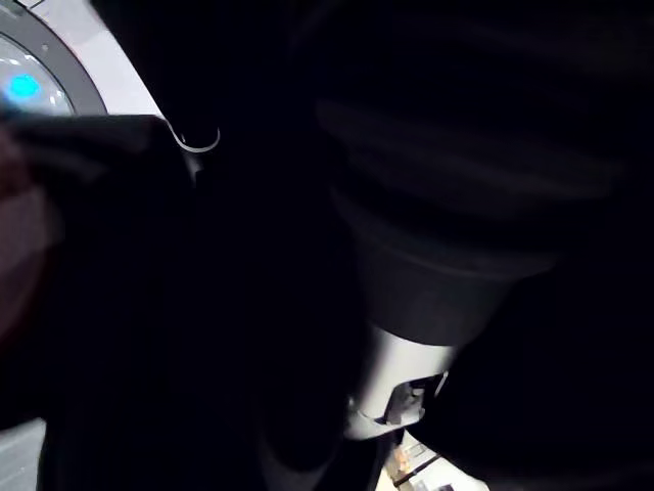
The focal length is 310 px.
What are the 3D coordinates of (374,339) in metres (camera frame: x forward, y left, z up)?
(0.098, -0.012, -0.027)

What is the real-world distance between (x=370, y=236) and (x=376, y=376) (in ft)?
0.189

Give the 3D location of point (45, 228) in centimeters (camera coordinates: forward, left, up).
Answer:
(10.5, 9.8, 0.9)

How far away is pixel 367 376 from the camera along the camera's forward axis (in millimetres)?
108

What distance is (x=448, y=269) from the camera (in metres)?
0.069

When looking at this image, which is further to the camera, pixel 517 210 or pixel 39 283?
pixel 39 283

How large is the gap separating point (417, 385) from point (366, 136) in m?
0.086

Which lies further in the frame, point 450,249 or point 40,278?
point 40,278

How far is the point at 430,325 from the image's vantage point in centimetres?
8.6

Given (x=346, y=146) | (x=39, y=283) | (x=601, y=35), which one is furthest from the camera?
(x=39, y=283)

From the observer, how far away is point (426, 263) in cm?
6.9

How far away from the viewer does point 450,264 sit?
0.068m

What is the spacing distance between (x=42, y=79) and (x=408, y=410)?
699 millimetres

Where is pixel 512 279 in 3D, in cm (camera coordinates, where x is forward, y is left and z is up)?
(7.0, -4.0, -0.6)

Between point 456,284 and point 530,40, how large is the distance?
0.154 feet

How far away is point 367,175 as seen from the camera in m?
0.067

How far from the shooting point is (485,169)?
5.6 centimetres

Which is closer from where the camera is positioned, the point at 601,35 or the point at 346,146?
the point at 601,35

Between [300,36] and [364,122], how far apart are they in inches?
0.91

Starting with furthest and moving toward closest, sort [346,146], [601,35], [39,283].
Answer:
[39,283], [346,146], [601,35]

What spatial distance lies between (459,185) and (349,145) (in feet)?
0.077

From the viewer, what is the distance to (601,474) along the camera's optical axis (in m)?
0.091

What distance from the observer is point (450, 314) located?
0.266ft
